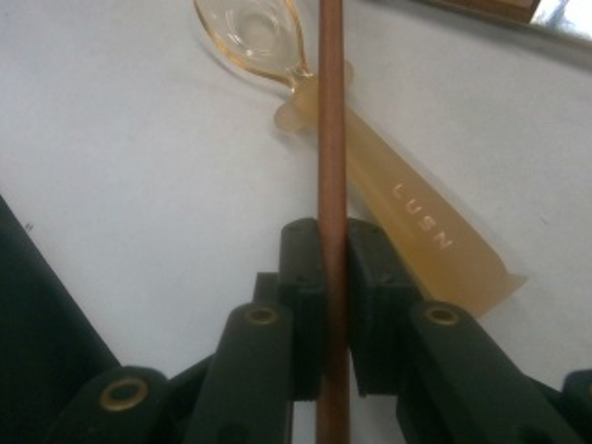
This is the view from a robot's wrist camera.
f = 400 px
[INFO] estimated depth of the spot at pixel (54, 350): 12.9 cm
[INFO] the spot at pixel (171, 147) compared to the spot at pixel (396, 332), nearer: the spot at pixel (396, 332)
[INFO] camera depth of the spot at pixel (202, 189): 12.8 cm
[INFO] the spot at pixel (32, 108)/the spot at pixel (239, 346) farther from lens: the spot at pixel (32, 108)
